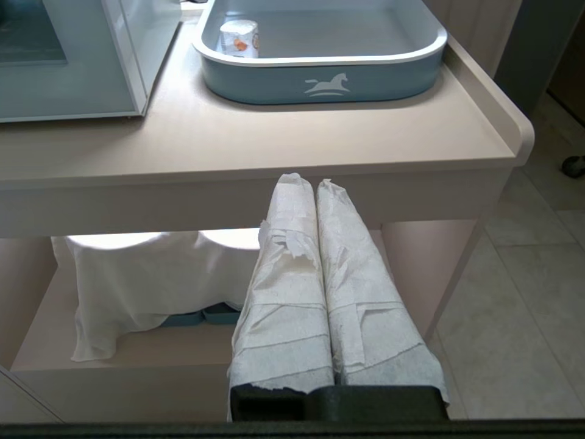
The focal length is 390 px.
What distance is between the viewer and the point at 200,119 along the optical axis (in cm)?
48.5

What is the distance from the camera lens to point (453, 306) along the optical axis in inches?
50.68

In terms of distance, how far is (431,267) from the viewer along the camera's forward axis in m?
0.671

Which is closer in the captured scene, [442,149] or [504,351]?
[442,149]

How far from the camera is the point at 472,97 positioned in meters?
0.508

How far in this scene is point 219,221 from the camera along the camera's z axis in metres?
0.476

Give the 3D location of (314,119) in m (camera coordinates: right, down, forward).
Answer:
(0.025, -0.121, 0.484)

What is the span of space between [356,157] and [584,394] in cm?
115.9

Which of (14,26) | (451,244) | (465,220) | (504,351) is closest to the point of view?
(14,26)

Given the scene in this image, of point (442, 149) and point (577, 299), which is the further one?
point (577, 299)

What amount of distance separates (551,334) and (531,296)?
13.3cm

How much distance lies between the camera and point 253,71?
0.480 m

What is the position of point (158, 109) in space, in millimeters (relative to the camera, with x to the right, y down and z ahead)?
(-172, -141, 502)

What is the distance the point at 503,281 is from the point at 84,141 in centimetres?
135.3

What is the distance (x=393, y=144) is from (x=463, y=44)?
76.5 cm

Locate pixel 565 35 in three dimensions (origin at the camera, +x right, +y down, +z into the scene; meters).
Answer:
(1.117, -0.757, 1.657)

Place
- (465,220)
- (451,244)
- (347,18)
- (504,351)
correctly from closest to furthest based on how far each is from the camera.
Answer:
(465,220) → (451,244) → (347,18) → (504,351)

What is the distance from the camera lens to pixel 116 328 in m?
0.784

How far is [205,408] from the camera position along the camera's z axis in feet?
3.036

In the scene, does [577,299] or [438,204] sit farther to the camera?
[577,299]

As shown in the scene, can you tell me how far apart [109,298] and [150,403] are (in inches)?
12.51

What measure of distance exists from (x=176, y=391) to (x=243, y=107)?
0.653 metres

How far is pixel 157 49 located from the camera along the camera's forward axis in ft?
1.810
